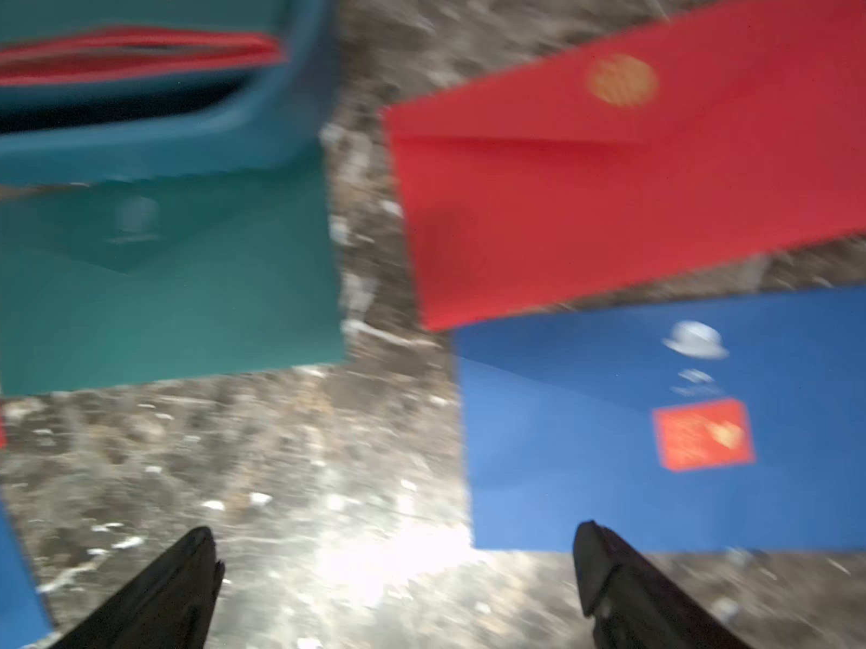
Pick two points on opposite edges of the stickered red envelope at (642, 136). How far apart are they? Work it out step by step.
Real size ≈ 11.1 cm
Edge pixels: (619, 35), (674, 273)
Apparent size = sqrt((674 - 619)^2 + (273 - 35)^2) = 244 px
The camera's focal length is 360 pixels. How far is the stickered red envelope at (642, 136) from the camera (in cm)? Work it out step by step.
Distance = focal length * real size / apparent size = 360 * 11.1 / 244 = 16.4 cm
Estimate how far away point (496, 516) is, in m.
0.187
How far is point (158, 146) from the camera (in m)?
0.153
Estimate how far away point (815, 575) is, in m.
0.169
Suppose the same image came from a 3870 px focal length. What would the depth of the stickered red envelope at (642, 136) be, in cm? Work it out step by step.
Distance = focal length * real size / apparent size = 3870 * 11.1 / 244 = 176.1 cm
